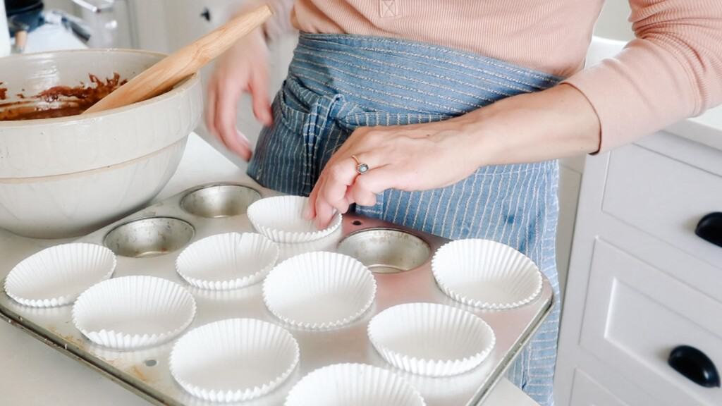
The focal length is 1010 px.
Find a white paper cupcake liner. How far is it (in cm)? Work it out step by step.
Position in the image: (234, 359)
Edges: (170, 368), (299, 353)
Size in pixels = √((299 − 170)² + (368 − 353)²) = 130 px
Actual size ≈ 7.4 cm
Distance = focal length × actual size / size in pixels = 1010 × 7.4 / 130 = 57.5 cm
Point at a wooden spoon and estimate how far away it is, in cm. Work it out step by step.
Position in the image: (182, 61)
Edges: (83, 113), (271, 10)
Size in pixels = √((271 − 83)² + (113 − 10)²) = 214 px
Actual size ≈ 14.6 cm
Distance = focal length × actual size / size in pixels = 1010 × 14.6 / 214 = 68.9 cm
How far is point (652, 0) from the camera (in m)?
0.65
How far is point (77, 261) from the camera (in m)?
0.66
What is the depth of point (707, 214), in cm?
91.8
